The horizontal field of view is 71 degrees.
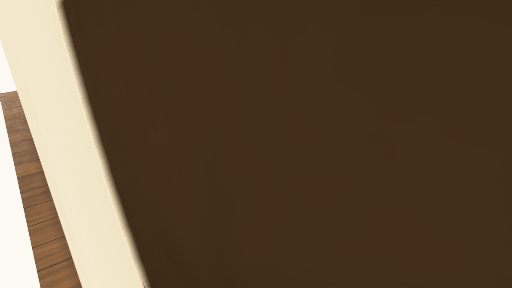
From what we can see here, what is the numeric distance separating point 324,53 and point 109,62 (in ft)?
2.16

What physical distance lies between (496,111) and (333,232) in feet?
0.53

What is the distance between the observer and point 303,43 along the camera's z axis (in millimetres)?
265

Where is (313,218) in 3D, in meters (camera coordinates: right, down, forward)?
(0.050, 0.065, 0.314)

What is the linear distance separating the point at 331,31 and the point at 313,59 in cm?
2.7

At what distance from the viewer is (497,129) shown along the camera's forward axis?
0.17 metres

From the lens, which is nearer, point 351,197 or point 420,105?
point 420,105

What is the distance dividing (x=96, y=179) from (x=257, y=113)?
0.32 m

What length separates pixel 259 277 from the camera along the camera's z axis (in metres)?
0.44

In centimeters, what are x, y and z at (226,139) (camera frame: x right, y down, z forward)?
(-3.4, -0.5, 41.3)

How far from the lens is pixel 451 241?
0.682 ft

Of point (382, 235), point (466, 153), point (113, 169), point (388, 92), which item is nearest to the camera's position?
point (466, 153)

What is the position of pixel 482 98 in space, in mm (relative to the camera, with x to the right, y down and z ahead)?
(109, -22, 173)

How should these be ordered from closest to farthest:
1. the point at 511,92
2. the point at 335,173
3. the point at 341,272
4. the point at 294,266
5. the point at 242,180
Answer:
the point at 511,92
the point at 335,173
the point at 341,272
the point at 294,266
the point at 242,180

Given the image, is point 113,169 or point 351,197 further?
point 113,169

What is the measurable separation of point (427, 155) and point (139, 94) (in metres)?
0.56

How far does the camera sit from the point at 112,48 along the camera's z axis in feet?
2.39

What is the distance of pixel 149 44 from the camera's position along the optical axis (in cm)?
54.1

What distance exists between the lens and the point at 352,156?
0.26 meters

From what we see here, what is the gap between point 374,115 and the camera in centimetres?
22.9

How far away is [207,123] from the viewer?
44.5 centimetres

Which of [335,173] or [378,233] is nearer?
[378,233]

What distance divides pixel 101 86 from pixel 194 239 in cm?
52.7
